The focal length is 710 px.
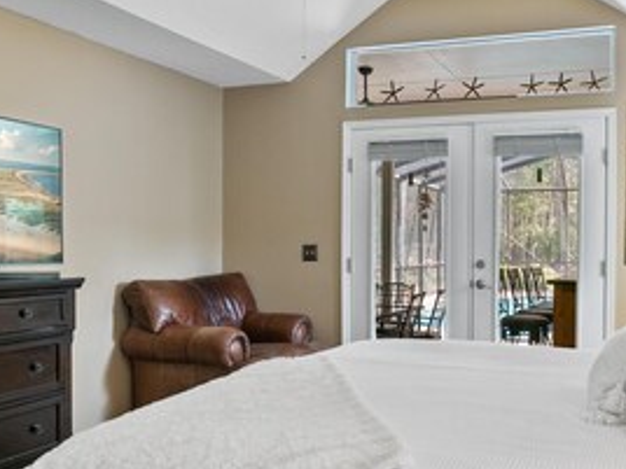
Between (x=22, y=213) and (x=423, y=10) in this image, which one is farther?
(x=423, y=10)

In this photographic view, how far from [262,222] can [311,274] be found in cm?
57

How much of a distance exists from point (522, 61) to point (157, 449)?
13.2 ft

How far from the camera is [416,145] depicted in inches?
201

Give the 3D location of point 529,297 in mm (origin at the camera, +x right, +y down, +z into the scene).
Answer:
(1513, 441, 4775)

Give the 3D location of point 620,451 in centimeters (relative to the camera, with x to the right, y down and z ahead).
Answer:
(66, 47, 143)

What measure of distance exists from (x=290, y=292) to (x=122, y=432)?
3801 mm

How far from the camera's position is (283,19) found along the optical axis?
4.84 metres

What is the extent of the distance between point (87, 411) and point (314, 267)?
1777 millimetres

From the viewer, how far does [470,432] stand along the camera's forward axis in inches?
64.9

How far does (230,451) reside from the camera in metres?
1.56

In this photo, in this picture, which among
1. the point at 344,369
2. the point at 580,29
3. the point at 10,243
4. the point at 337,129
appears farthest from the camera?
the point at 337,129

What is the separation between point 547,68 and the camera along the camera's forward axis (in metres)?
4.72

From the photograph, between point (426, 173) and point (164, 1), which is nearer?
point (164, 1)

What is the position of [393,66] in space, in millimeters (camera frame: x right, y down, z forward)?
(620, -1245, 5245)

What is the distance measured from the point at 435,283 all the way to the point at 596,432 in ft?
11.4

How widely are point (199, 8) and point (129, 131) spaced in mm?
1048

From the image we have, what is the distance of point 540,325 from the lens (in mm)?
4716

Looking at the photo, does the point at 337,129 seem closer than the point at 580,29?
No

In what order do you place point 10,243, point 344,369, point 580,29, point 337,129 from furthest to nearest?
point 337,129
point 580,29
point 10,243
point 344,369

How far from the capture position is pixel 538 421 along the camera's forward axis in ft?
5.69

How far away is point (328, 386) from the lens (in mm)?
2183

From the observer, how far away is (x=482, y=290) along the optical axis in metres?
4.86
